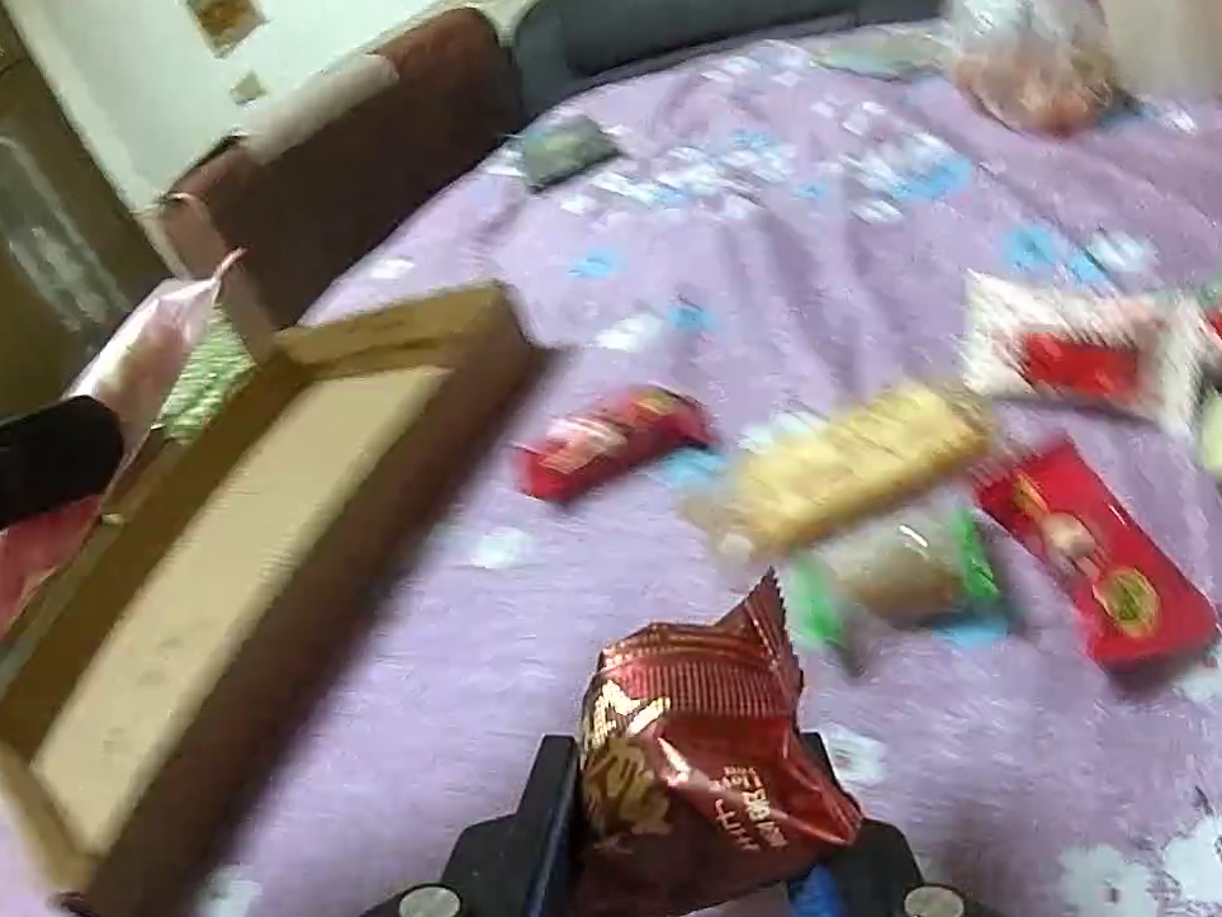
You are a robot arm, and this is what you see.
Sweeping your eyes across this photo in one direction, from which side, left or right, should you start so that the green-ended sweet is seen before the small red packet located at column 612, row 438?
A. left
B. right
B. right
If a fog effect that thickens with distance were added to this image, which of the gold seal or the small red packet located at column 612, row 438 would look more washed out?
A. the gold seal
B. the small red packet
B. the small red packet
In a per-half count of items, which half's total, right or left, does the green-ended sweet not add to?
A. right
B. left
B. left
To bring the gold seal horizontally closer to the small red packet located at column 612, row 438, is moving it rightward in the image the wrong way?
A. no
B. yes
B. yes
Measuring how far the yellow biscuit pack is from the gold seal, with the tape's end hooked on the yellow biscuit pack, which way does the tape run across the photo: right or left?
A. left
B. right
B. right
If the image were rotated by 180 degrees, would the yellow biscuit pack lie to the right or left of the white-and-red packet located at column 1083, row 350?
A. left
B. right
B. right
